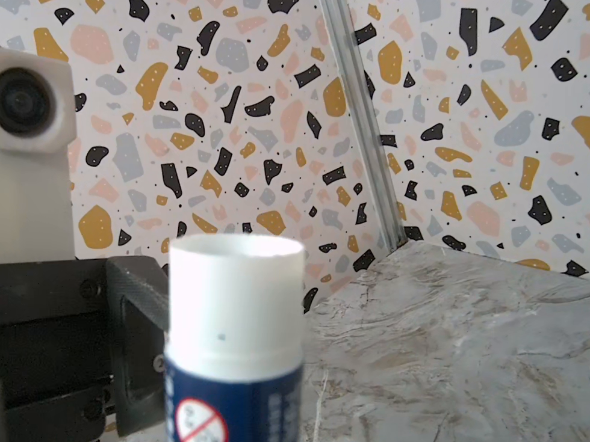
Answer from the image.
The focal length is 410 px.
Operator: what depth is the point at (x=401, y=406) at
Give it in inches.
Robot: The distance from the camera to the point at (x=401, y=406) is 20.3 in.
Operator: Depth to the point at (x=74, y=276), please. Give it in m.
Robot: From where the picture was taken, the point at (x=74, y=276) is about 0.147 m away.
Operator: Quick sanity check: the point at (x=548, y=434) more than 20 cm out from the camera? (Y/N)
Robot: Y
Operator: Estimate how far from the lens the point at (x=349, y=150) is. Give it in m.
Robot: From where the picture was taken, the point at (x=349, y=150) is about 0.866 m away.
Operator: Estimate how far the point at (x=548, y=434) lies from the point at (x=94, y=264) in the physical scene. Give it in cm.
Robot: As the crow flies, the point at (x=94, y=264) to the point at (x=548, y=434) is 47.2 cm.
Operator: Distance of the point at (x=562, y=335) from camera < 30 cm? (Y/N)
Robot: N
